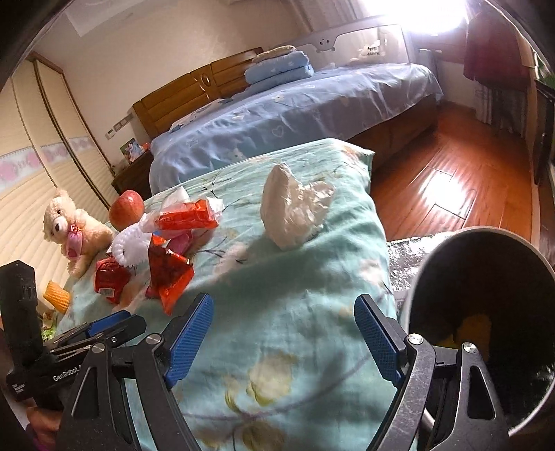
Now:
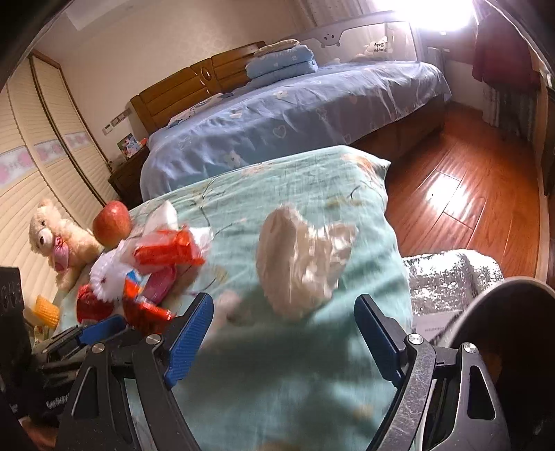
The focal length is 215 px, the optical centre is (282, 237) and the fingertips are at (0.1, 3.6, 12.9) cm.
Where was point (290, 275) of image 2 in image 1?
[285, 213]
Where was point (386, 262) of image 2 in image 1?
[360, 213]
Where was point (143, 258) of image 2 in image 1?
[165, 224]
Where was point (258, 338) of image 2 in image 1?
[261, 267]
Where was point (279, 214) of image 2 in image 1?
[277, 168]
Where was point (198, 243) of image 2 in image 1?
[213, 208]
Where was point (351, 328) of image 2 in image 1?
[333, 253]
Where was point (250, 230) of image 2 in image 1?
[255, 202]
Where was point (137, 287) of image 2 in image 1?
[163, 240]
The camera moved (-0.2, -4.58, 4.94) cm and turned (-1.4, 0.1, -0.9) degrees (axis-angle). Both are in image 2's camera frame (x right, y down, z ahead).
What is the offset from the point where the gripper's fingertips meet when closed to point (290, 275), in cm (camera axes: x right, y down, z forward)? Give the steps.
In image 1: (285, 213)
Lens distortion: small
With the camera's turn undone = (285, 213) rotated by (1.4, -0.1, 0.9) degrees = (285, 208)
Parallax in y = 208 - 275 = -67 px
Pixels from centre = 208 - 237 = -29 px
Depth = (focal length * move down - pixels from centre * move ahead) / parallax = (215 * (-4.58) - (-29) * 4.94) / (-67) = (-984.7 - (-143.26)) / (-67) = -841.44 / (-67) = 12.6 cm
Right of the camera = (x - centre x) * depth / focal length = (290 - 282) * 12.6 / 215 = 0.5 cm
Down from the camera = (y - centre y) * depth / focal length = (275 - 237) * 12.6 / 215 = 2.2 cm
Offset = (right, down, depth) - fingertips = (0.5, 2.2, 12.6) - (0.1, 3.6, 12.9) = (0.4, -1.4, -0.3) cm
Is that point where the fingertips would close? maybe
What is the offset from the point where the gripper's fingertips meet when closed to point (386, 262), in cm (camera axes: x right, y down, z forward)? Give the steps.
In image 1: (360, 213)
Lens distortion: too large to triangulate
Depth by eye ~ 14.7 cm
Right of the camera ~ 7.9 cm
Down from the camera ~ 1.8 cm
Offset = (right, down, depth) - fingertips = (7.9, 1.8, 14.7) - (0.1, 3.6, 12.9) = (7.8, -1.8, 1.8) cm
Is that point where the fingertips would close? no
